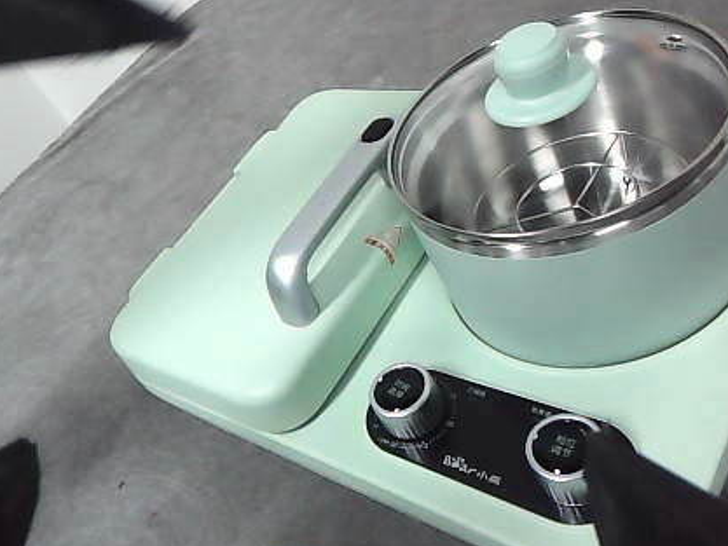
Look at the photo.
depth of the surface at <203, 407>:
18.2 in
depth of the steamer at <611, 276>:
13.2 in
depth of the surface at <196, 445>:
20.6 in
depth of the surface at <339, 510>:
17.6 in
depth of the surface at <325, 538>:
17.2 in
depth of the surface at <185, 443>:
20.8 in
